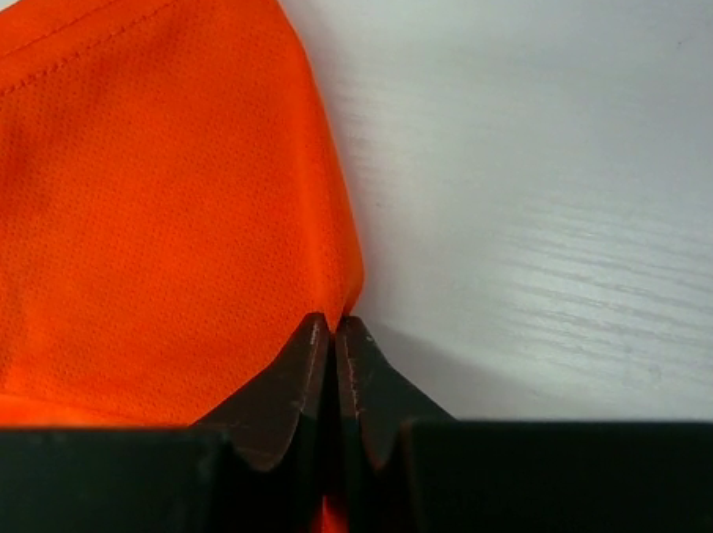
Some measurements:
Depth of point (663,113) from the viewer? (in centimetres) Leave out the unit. 14.1
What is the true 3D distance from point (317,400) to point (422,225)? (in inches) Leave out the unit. 2.7
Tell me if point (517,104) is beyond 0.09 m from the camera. Yes.
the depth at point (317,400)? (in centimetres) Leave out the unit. 9.2
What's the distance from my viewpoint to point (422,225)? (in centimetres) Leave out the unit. 15.0
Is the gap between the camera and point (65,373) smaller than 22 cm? Yes.
